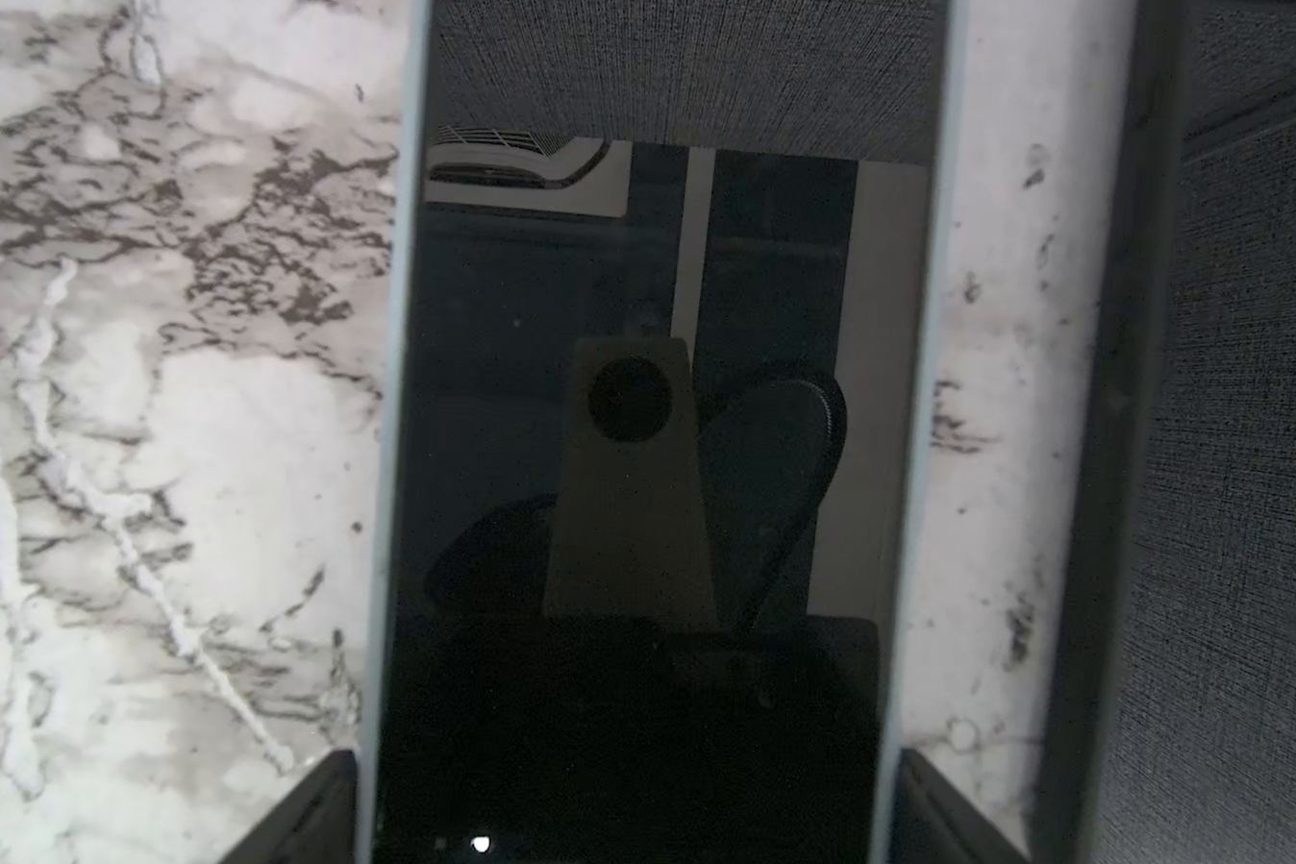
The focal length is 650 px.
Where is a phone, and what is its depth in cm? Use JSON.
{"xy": [683, 121], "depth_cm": 8.8}
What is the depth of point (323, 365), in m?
0.099
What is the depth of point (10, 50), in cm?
9.8
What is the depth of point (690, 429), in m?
0.089
